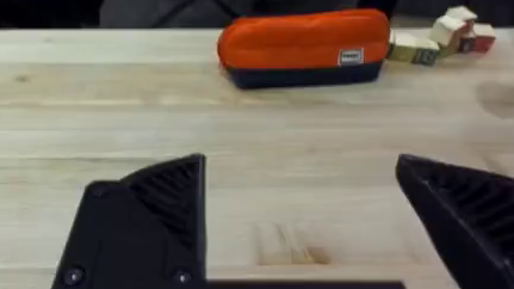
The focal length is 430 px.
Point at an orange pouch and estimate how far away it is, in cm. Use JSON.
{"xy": [305, 42], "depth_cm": 56.9}
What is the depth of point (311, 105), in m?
0.585
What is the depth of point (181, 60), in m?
0.659
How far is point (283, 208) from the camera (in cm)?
47.2
